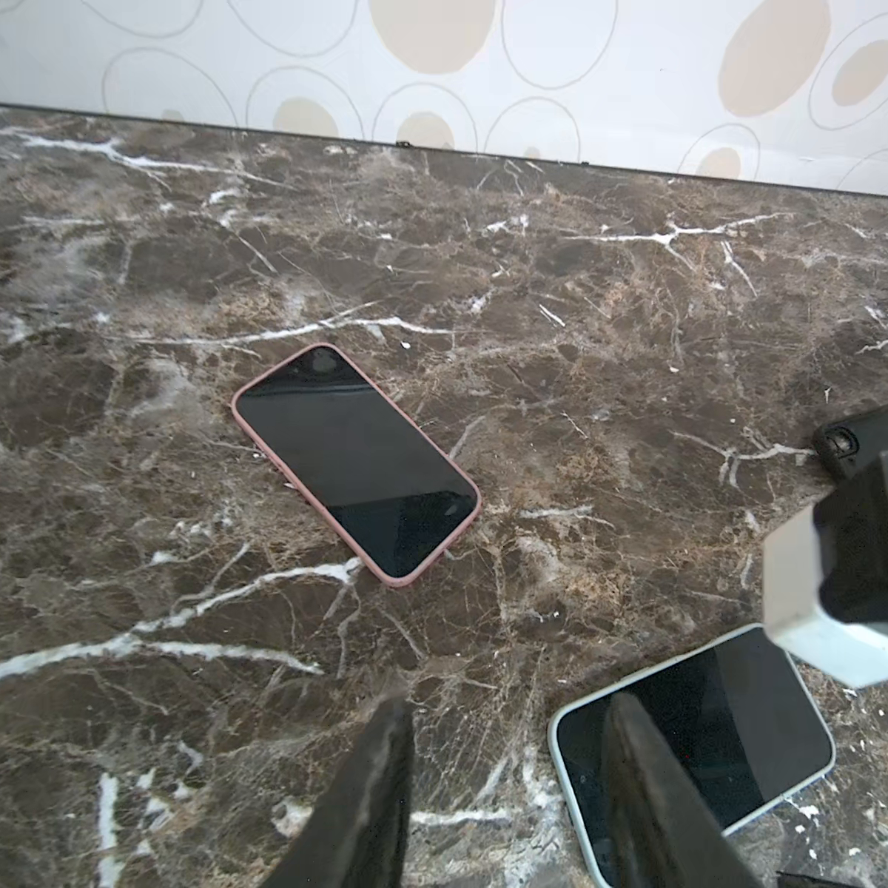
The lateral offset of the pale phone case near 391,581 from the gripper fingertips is 59 mm left.
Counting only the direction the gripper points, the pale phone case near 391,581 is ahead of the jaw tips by 147 mm.
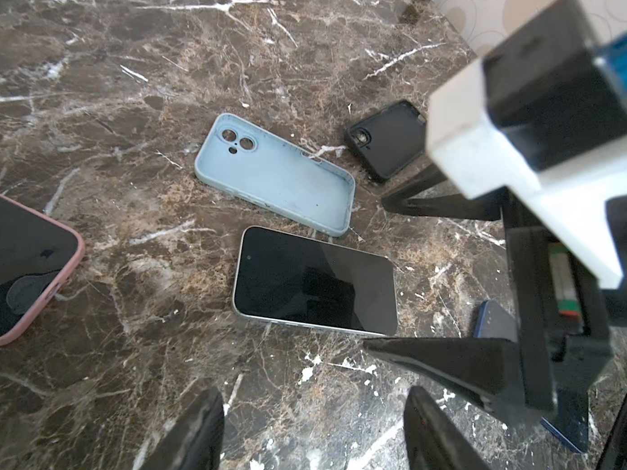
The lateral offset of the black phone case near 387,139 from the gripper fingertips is 98 mm right.
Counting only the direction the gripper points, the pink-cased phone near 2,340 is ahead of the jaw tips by 65 mm.
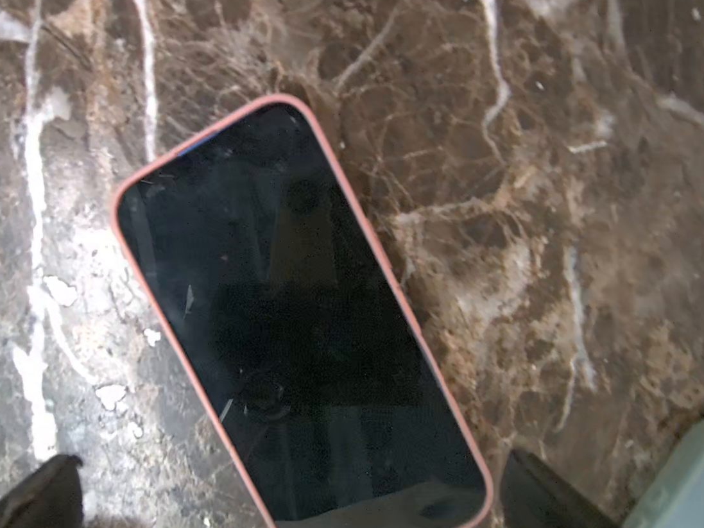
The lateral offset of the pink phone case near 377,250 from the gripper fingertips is 30 mm right.
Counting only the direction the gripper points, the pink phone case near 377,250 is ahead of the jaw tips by 60 mm.
